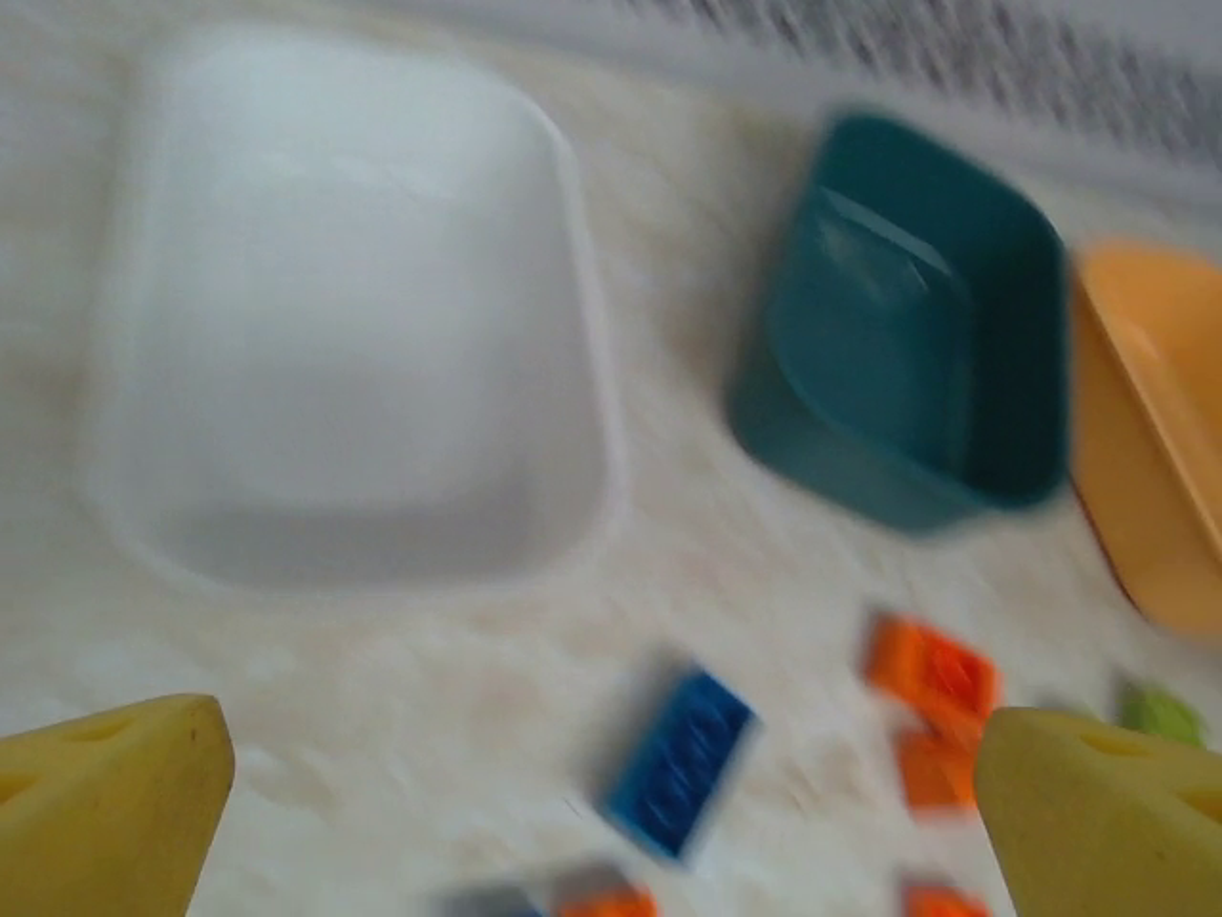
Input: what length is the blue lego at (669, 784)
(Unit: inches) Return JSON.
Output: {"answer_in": 2.6}
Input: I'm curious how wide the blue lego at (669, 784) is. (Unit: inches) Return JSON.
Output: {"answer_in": 1.2}
